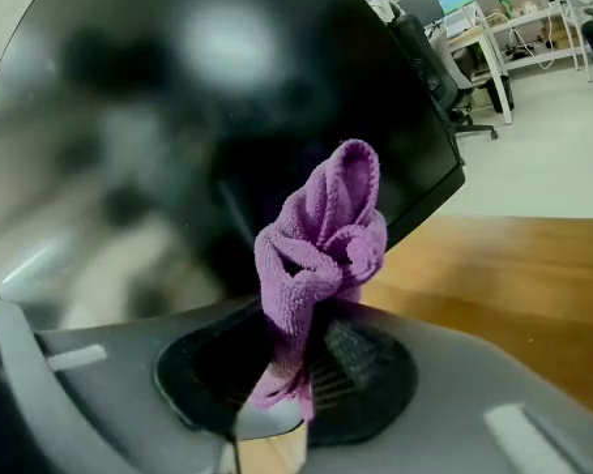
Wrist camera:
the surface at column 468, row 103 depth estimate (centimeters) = 84
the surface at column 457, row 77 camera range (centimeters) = 73
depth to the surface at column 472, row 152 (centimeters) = 101
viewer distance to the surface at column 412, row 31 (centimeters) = 62
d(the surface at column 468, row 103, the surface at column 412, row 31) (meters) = 0.59
